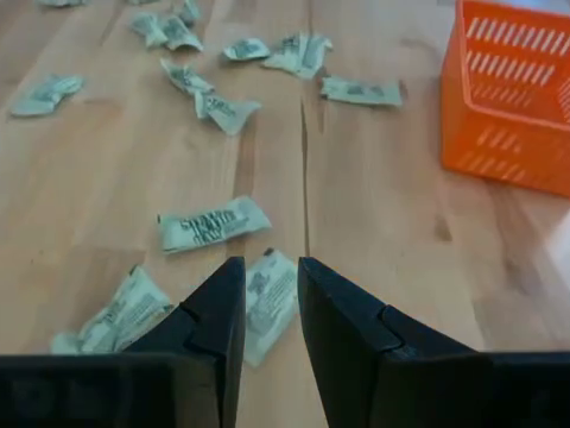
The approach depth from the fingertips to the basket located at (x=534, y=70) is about 0.237 m.
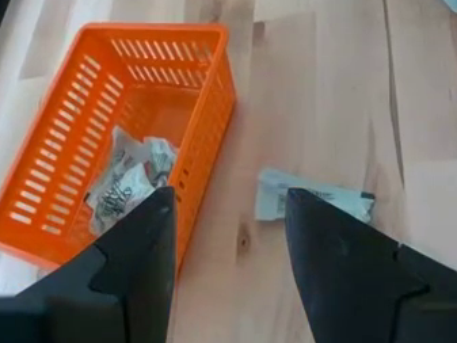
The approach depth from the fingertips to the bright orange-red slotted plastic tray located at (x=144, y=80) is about 0.213 m.
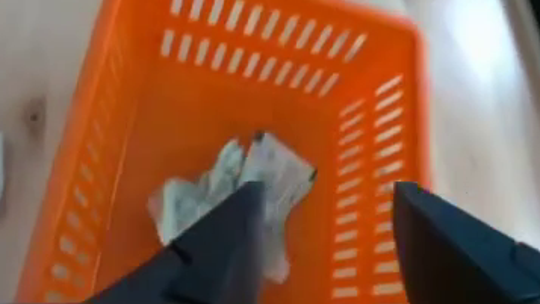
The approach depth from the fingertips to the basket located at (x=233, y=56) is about 0.102 m.
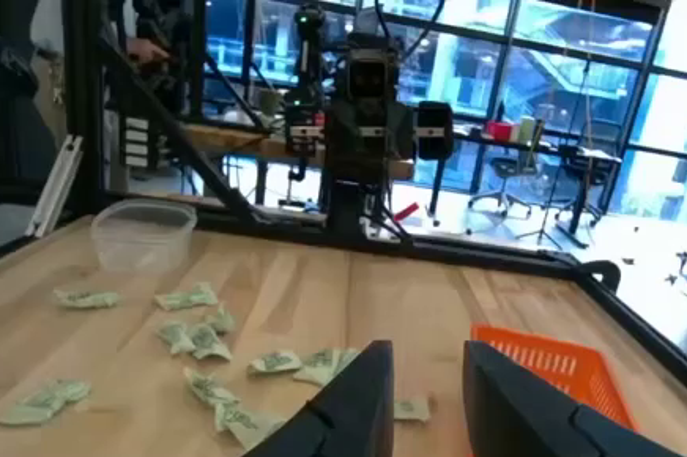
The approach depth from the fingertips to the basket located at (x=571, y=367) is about 0.289 m.
